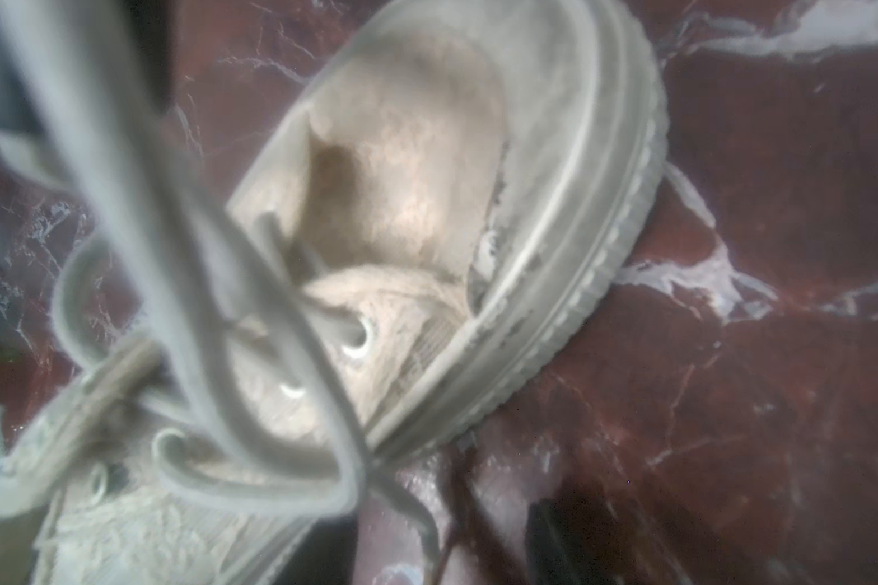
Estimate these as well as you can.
What's the left-right separation from the fingertips to the eyelets seen at (354, 345), in mm?
Answer:
18mm left.
Give me the range from the camera to the eyelets seen at (354, 345). Report lengths in mm.
Answer:
Roughly 80mm from the viewpoint.
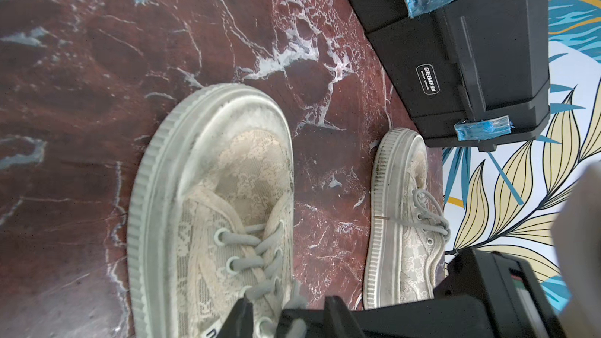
What's the left-right separation from the fingertips to the black toolbox seen at (453, 39), in mm?
Answer:
202mm right.
Give me the range from the camera to the black toolbox seen at (453, 39). Report lengths in mm.
Answer:
Roughly 304mm from the viewpoint.
